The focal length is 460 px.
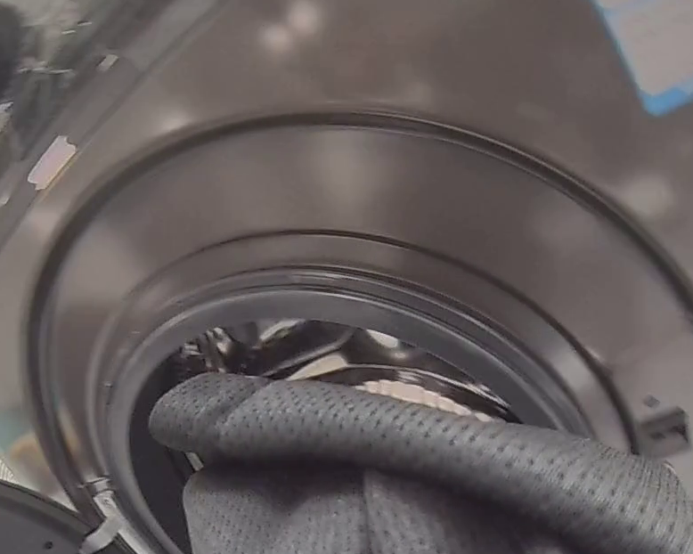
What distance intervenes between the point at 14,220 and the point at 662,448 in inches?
13.97

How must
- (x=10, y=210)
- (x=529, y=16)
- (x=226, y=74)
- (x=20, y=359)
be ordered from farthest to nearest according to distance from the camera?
(x=20, y=359)
(x=10, y=210)
(x=226, y=74)
(x=529, y=16)

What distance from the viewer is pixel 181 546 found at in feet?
1.021

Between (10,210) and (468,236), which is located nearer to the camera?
(468,236)

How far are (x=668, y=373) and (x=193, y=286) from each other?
0.727ft

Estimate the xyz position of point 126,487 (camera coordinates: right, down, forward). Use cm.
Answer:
(-16.1, 15.4, 29.4)

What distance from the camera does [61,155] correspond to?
201 mm

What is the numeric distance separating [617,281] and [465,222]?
64 mm

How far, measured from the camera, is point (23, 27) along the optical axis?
0.179 meters

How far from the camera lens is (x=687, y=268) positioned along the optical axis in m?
0.158

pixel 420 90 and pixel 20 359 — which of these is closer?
pixel 420 90

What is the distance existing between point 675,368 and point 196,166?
22.4cm

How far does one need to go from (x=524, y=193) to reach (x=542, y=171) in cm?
1.1

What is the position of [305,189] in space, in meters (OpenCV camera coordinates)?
(-0.016, -0.037, 0.193)

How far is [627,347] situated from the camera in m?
0.180

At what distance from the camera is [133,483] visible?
28.9 centimetres

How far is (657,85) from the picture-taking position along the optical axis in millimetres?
141

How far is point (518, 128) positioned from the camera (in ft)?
0.521

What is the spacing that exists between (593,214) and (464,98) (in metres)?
0.062

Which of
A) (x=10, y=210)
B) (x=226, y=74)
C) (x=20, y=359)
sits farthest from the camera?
(x=20, y=359)

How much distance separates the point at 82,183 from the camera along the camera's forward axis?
0.204 m

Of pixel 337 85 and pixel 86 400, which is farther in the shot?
pixel 86 400

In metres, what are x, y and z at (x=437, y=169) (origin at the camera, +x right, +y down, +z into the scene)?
(0.034, -0.040, 0.174)
